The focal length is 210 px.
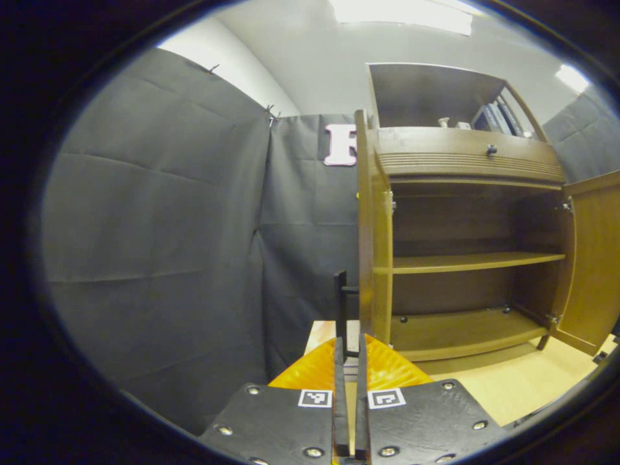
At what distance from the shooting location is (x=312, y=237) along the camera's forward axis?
106.3 cm

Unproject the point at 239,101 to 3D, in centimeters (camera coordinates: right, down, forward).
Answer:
(-44.7, -83.7, 91.0)

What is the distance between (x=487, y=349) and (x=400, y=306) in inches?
16.63

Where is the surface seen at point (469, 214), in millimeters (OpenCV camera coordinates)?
(605, -85, 615)

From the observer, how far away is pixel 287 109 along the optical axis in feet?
6.364

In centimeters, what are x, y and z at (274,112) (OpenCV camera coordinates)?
(-29.9, -96.9, 124.4)

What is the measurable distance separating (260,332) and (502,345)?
999mm

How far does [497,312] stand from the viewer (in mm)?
501

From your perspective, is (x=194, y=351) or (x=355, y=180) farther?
(x=355, y=180)

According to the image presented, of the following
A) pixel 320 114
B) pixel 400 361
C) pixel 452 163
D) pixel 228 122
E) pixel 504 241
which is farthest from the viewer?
pixel 320 114

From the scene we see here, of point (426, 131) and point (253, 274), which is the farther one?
point (253, 274)

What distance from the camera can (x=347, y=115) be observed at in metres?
1.198

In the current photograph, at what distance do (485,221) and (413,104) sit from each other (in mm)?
689

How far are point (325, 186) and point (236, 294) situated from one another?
0.762 meters

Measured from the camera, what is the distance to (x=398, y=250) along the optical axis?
0.717 meters

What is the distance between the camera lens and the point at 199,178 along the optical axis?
2.382ft

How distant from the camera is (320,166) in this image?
1123mm

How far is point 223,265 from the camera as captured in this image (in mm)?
802

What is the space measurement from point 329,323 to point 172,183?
0.830m

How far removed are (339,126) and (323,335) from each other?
1281mm

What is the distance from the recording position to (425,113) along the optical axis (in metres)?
0.712

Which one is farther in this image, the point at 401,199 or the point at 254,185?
the point at 254,185

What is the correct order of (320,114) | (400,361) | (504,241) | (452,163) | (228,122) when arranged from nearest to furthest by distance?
(400,361) → (452,163) → (504,241) → (228,122) → (320,114)
